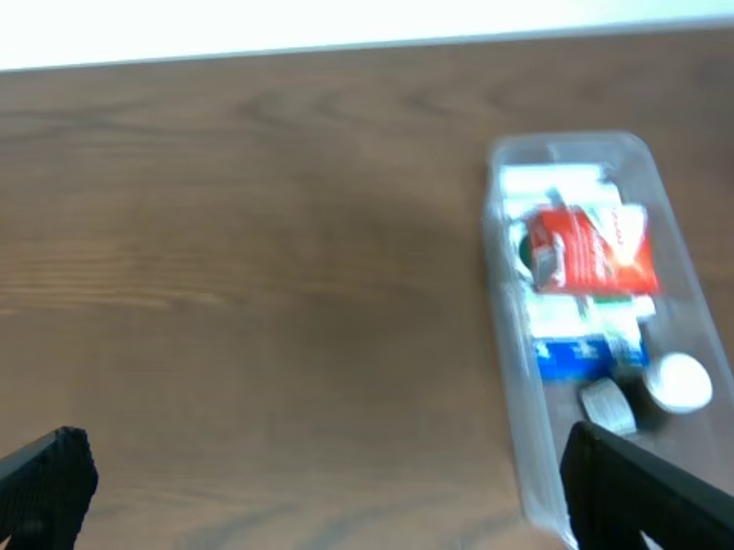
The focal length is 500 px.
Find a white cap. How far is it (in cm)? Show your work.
Pixel: (676, 379)
Endpoints: (651, 397), (706, 369)
Apparent span = √((706 − 651)² + (397 − 369)²) = 62 px
Actual span ≈ 3.7 cm
Depth = focal length × actual span / apparent span = 500 × 3.7 / 62 = 29.8 cm
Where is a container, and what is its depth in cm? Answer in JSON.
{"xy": [704, 442], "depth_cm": 40.5}
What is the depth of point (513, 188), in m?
0.472
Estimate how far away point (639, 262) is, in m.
0.381
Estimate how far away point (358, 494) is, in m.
0.407
